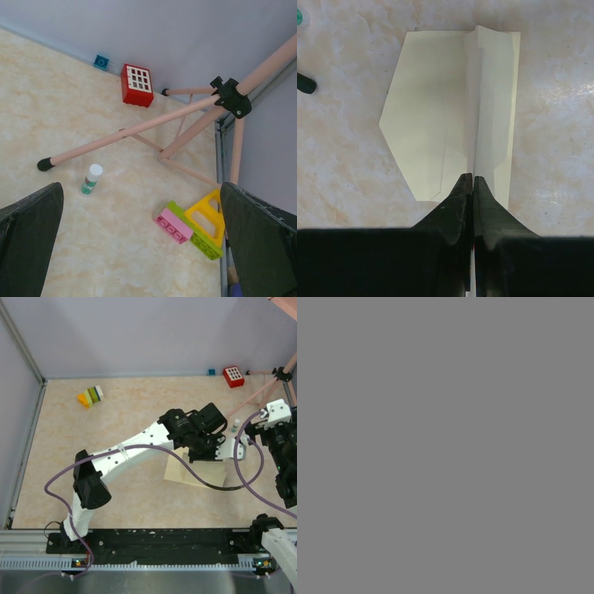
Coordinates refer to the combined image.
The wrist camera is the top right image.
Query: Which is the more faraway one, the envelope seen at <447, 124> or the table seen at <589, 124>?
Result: That would be the envelope.
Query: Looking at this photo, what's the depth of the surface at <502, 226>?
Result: I'd say 7.7 centimetres.
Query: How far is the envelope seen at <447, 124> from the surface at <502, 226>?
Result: 26.5 centimetres
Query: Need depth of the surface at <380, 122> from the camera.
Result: Roughly 35.6 centimetres.
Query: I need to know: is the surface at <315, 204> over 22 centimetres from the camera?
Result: Yes.
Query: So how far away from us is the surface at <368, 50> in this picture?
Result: Somewhere near 33.4 centimetres.
